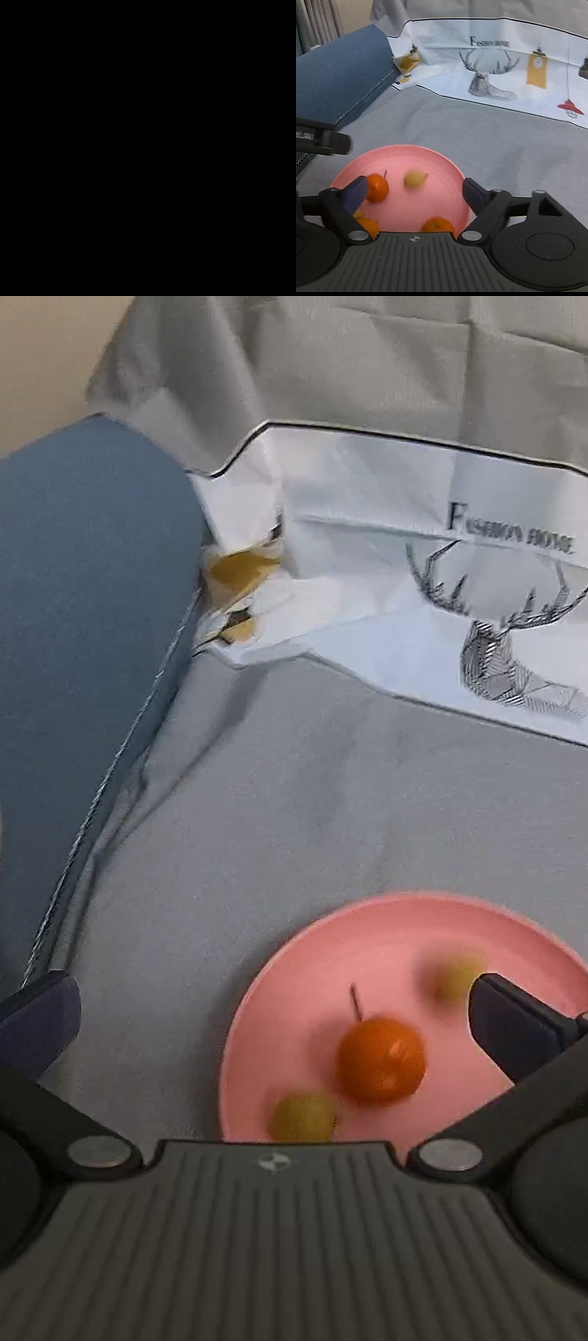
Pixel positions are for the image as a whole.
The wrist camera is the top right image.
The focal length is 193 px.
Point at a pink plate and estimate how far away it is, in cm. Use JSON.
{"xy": [407, 157], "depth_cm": 30.6}
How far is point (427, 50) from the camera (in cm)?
55.6
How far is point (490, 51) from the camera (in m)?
0.478
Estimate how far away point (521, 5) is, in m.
0.375
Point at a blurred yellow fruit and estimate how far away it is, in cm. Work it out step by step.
Location: (415, 179)
Opposite edges: (404, 175), (423, 183)
Apparent span = √((423 - 404)² + (183 - 175)²) = 21 px
True span ≈ 3.1 cm
Depth = focal length · true span / apparent span = 193 · 3.1 / 21 = 28.5 cm
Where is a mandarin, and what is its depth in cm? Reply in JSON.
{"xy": [378, 187], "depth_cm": 24.9}
